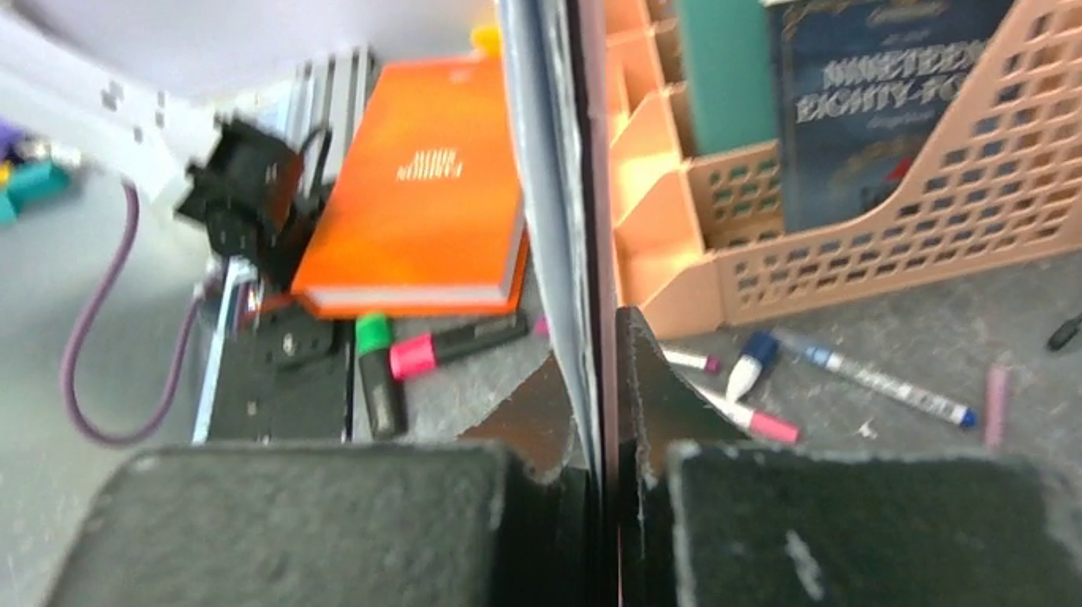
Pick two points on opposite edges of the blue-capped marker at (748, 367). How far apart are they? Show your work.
Actual size ~ 5.2 cm
Opposite edges: (728, 398), (770, 335)
Apparent size = sqrt((770 - 728)**2 + (398 - 335)**2) = 76 px
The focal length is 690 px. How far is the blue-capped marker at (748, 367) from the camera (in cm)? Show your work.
Distance = focal length * actual size / apparent size = 690 * 5.2 / 76 = 47.2 cm
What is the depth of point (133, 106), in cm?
45.8
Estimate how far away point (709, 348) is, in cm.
49.0
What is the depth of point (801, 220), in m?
0.461
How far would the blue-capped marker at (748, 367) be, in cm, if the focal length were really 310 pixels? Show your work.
Distance = focal length * actual size / apparent size = 310 * 5.2 / 76 = 21.2 cm
